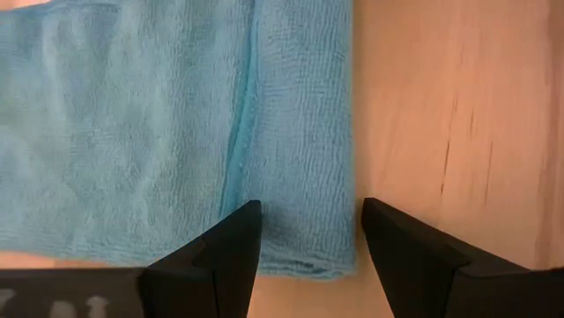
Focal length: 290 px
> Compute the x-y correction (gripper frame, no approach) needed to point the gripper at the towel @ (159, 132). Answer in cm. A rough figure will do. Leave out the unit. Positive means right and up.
-7, 2
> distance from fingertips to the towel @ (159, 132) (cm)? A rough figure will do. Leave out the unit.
9
